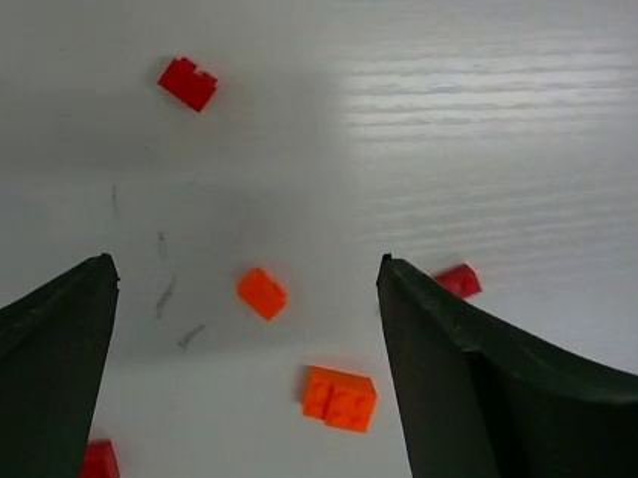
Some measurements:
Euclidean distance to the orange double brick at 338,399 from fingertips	8.9 cm
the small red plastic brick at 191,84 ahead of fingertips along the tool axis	6.5 cm
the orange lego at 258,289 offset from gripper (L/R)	0.2 cm right
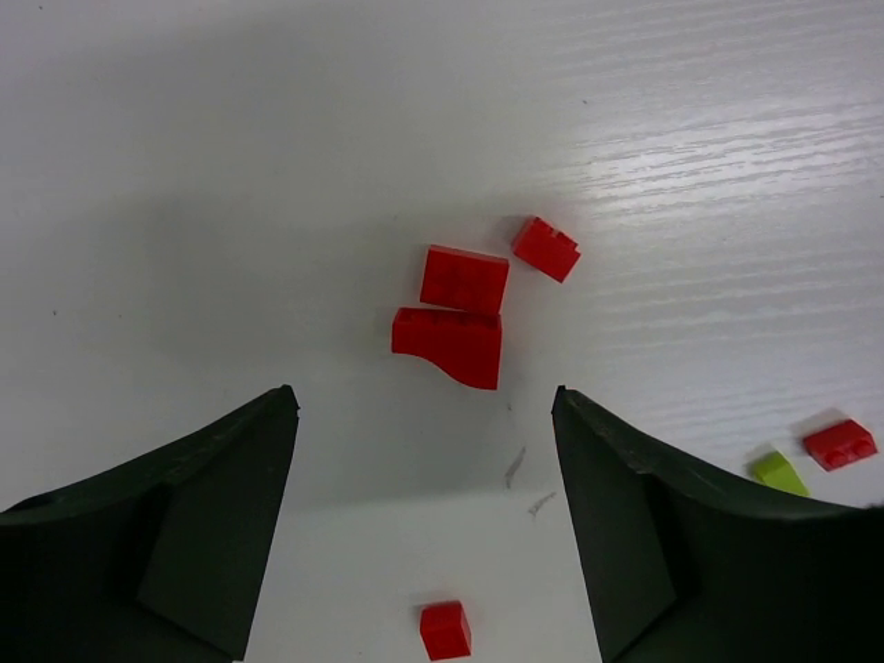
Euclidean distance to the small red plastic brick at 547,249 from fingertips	5.3 cm
